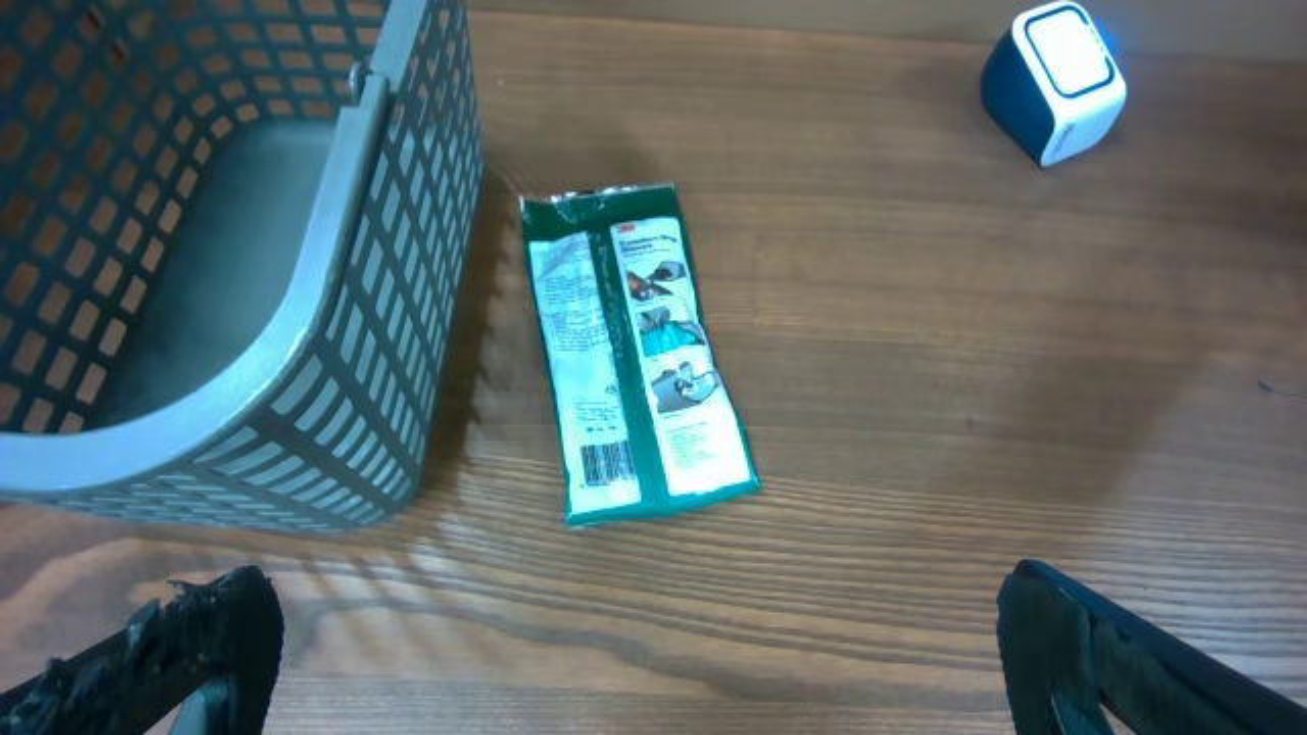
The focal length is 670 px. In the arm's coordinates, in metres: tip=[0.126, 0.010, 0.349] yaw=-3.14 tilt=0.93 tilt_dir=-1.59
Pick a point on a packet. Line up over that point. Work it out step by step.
Packet: at (650, 431)
Where the gripper would land: (637, 682)
Gap right in the picture ≈ 0.005 m
Gap up in the picture ≈ 0.165 m
Picture right, in the arm's axes = (cos(yaw), sin(yaw)) = (cos(-3.14), sin(-3.14)) = (-1.000, -0.002)
Picture up, in the arm's axes = (-sin(yaw), cos(yaw)) = (0.002, -1.000)
Move = gap right * picture right + gap up * picture up = 0.005 * (-1.000, -0.002) + 0.165 * (0.002, -1.000) = (-0.005, -0.165) m
Target = tip + move = (0.126, 0.010) + (-0.005, -0.165) = (0.121, -0.155) m
Length of the move = sqrt((-0.005)^2 + (-0.165)^2) = 0.165 m
Lined up before moving (within 0.02 m)? 0.165 >= 0.02, so no
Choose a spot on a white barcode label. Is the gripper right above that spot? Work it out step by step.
White barcode label: at (605, 458)
Where the gripper would land: (637, 682)
Gap right in the picture ≈ -0.026 m
Gap up in the picture ≈ 0.144 m
Picture right, in the arm's axes = (cos(yaw), sin(yaw)) = (cos(-3.14), sin(-3.14)) = (-1.000, -0.002)
Picture up, in the arm's axes = (-sin(yaw), cos(yaw)) = (0.002, -1.000)
Move = gap right * picture right + gap up * picture up = -0.026 * (-1.000, -0.002) + 0.144 * (0.002, -1.000) = (0.026, -0.144) m
Target = tip + move = (0.126, 0.010) + (0.026, -0.144) = (0.152, -0.134) m
Length of the move = sqrt(0.026^2 + (-0.144)^2) = 0.146 m
Lined up (within 0.02 m)? 0.146 >= 0.02, so no
